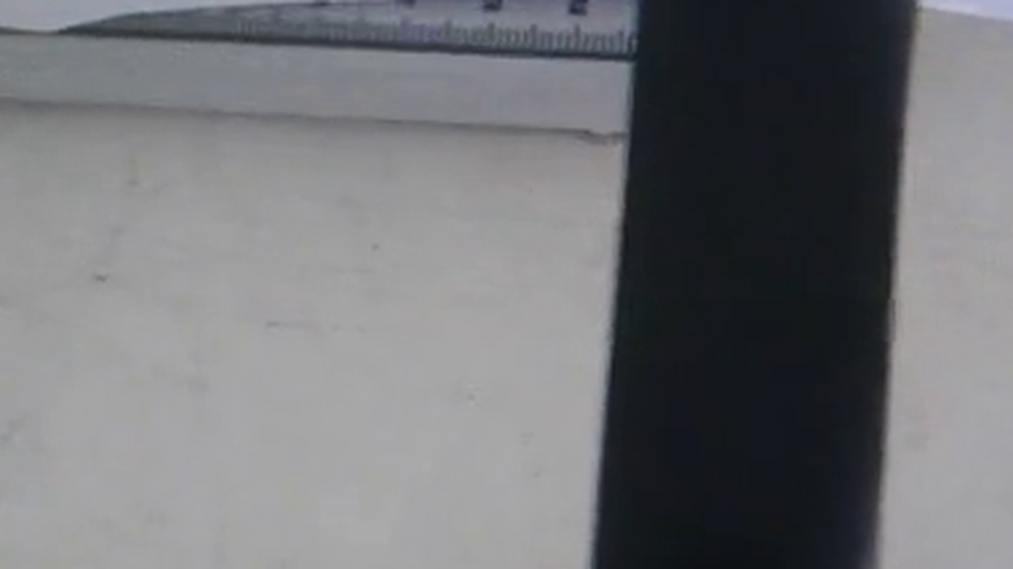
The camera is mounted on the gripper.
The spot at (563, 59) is 3.7 centimetres above the table.
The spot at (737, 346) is 10.5 centimetres above the table.
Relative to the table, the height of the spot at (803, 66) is 10.3 centimetres.
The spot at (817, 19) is 10.3 centimetres above the table.
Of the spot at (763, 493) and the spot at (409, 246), the spot at (763, 493) is higher.
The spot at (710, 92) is 10.5 centimetres above the table.
